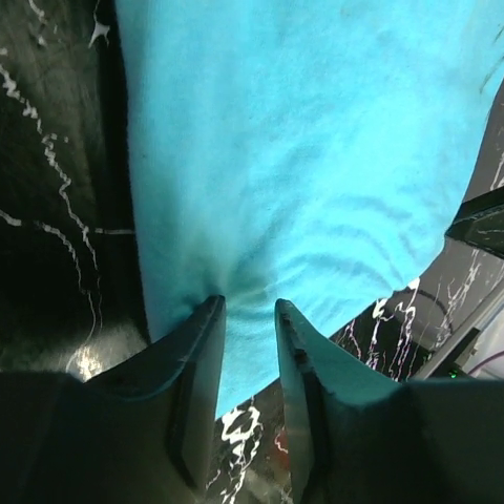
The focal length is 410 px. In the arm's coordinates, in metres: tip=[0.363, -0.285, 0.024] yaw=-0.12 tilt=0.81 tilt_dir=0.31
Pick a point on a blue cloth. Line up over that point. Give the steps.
Blue cloth: at (306, 131)
Going straight down, the gripper lands at: (237, 301)
Error right in the image ≈ 0.028 m
Error up in the image ≈ 0.059 m
Image right, in the arm's axes = (cos(yaw), sin(yaw)) = (cos(-0.12), sin(-0.12)) = (0.993, -0.120)
Image up, in the arm's axes = (-sin(yaw), cos(yaw)) = (0.120, 0.993)
Move = error right × image right + error up × image up = 0.028 × (0.993, -0.120) + 0.059 × (0.120, 0.993) = (0.035, 0.055) m
Goal = tip + move = (0.363, -0.285) + (0.035, 0.055) = (0.398, -0.230) m
Length of the move = √(0.035² + 0.055²) = 0.065 m
Lined up before moving (within 0.02 m)? 0.065 ≥ 0.02, so no
